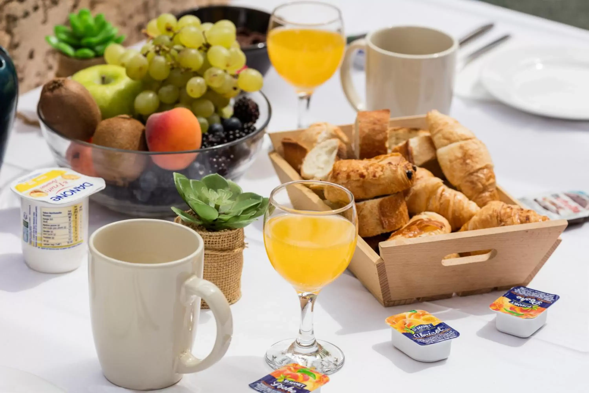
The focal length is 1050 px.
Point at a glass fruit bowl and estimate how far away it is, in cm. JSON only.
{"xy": [145, 171], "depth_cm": 86.9}
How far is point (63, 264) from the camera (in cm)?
81.9
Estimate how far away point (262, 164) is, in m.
1.024
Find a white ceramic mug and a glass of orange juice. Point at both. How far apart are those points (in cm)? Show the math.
White ceramic mug: pixel (403, 71), depth ≈ 102.0 cm
Glass of orange juice: pixel (308, 261), depth ≈ 70.4 cm
Gap in the image plane ≈ 19.2 cm
Depth gap = 102.0 - 70.4 = 31.6 cm
Straight-line distance = √(gap in the image plane² + depth gap²) = √(19.2² + 31.6²) = 37.0 cm
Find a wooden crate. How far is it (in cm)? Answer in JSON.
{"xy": [427, 252], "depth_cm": 78.1}
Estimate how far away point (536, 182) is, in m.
1.005
